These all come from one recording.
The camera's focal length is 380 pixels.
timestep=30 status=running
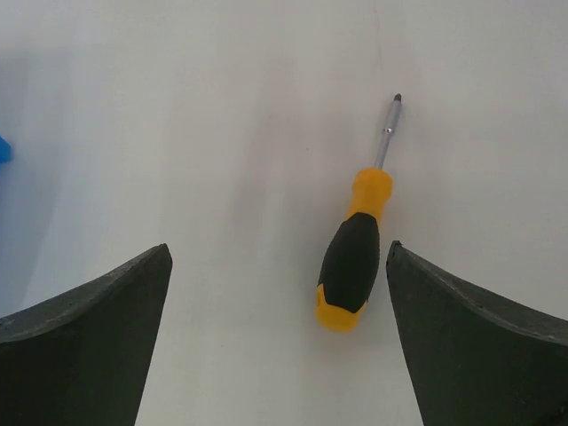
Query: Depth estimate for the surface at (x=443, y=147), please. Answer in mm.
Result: about 287 mm
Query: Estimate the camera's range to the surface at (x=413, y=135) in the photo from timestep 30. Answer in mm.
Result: about 294 mm
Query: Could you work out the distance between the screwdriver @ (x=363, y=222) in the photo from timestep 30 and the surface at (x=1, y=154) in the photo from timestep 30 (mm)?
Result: about 283 mm
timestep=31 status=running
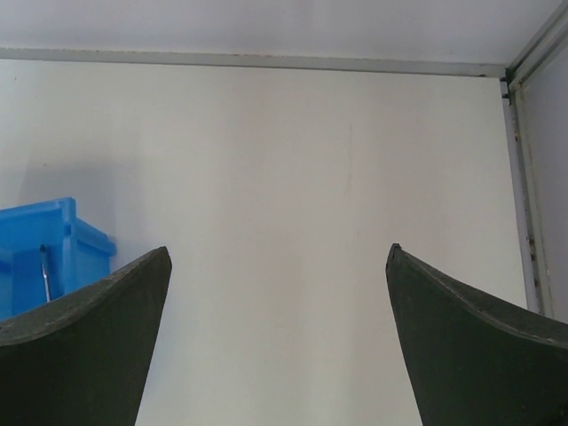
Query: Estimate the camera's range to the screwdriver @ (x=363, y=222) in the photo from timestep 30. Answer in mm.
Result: about 229 mm
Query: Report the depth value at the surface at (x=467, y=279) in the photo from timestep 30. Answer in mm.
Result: about 238 mm
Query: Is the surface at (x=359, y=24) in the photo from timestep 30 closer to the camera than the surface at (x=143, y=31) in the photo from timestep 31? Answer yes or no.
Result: yes
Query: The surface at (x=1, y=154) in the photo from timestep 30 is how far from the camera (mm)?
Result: about 297 mm
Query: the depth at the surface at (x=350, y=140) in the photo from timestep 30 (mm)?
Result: about 295 mm
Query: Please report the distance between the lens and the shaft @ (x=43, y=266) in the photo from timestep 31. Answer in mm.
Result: about 486 mm
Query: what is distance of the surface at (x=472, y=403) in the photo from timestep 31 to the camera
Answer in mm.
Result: about 83 mm
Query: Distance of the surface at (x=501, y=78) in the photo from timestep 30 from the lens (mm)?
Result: about 318 mm
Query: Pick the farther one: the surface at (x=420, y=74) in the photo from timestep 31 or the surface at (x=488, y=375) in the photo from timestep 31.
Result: the surface at (x=420, y=74) in the photo from timestep 31
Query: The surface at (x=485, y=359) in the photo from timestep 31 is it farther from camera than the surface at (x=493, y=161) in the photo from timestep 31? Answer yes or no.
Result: no
